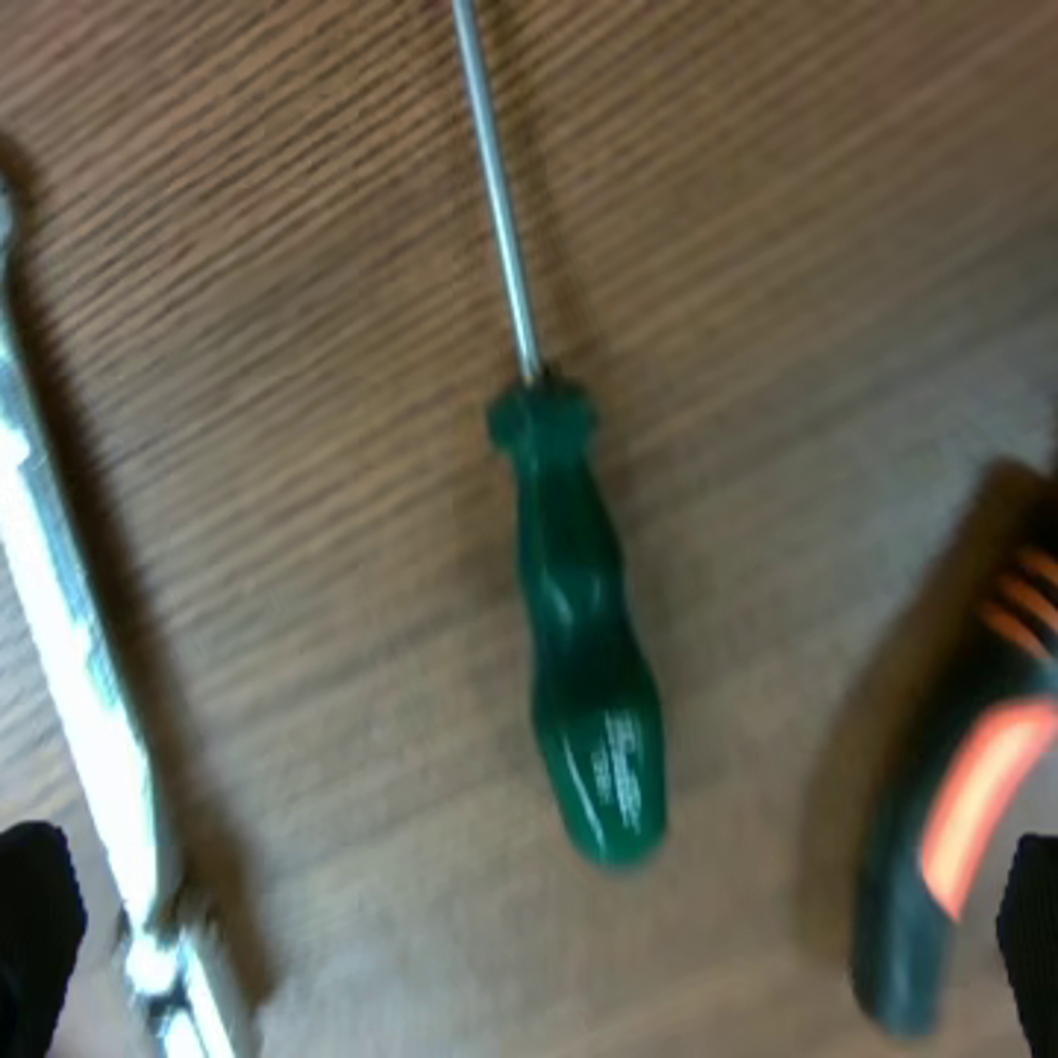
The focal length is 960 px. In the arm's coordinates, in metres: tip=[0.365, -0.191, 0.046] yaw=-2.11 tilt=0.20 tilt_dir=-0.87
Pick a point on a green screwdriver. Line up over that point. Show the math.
Green screwdriver: pixel (595, 692)
Where the gripper would land: (518, 688)
Gap right in the image ≈ 0.011 m
Gap up in the image ≈ 0.002 m
Image right, in the arm's axes = (cos(yaw), sin(yaw)) = (cos(-2.11), sin(-2.11)) = (-0.513, -0.858)
Image up, in the arm's axes = (-sin(yaw), cos(yaw)) = (0.858, -0.513)
Move = gap right × image right + gap up × image up = 0.011 × (-0.513, -0.858) + 0.002 × (0.858, -0.513) = (-0.004, -0.010) m
Target = tip + move = (0.365, -0.191) + (-0.004, -0.010) = (0.361, -0.201) m
Distance to move = √((-0.004)² + (-0.010)²) = 0.011 m
Lined up before the move (within 0.02 m)? 0.011 < 0.02, so yes
